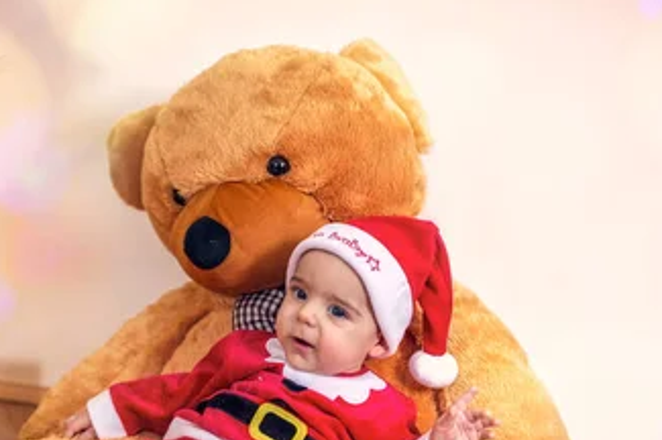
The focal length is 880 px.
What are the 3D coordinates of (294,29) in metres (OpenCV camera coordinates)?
(-0.06, -0.30, 1.43)

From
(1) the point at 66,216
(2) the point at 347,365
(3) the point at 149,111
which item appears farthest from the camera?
(1) the point at 66,216

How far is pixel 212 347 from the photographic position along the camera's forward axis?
1159 millimetres

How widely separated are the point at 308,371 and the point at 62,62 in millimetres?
797

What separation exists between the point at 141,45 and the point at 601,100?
2.42 ft

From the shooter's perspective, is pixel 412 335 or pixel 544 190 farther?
pixel 544 190

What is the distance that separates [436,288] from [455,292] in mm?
153

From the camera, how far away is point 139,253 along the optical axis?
4.98 feet

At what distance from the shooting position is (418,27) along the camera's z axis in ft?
4.57

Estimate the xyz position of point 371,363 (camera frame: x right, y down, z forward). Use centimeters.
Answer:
(5, 19, 114)

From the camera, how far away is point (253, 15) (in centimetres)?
144

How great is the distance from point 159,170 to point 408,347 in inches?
15.9

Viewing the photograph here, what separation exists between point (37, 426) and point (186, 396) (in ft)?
0.96

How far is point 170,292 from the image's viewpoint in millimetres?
1356

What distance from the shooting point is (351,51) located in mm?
1233

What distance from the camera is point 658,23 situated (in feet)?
4.31

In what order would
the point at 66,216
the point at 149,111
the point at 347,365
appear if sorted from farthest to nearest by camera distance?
the point at 66,216
the point at 149,111
the point at 347,365

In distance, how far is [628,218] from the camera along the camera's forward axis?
134cm

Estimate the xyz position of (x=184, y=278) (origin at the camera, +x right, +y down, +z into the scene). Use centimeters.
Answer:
(-25, 10, 151)

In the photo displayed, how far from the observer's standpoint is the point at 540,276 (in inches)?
54.3

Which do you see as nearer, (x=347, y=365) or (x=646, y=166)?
(x=347, y=365)

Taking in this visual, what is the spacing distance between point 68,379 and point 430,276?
580 mm

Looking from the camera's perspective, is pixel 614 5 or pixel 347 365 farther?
pixel 614 5
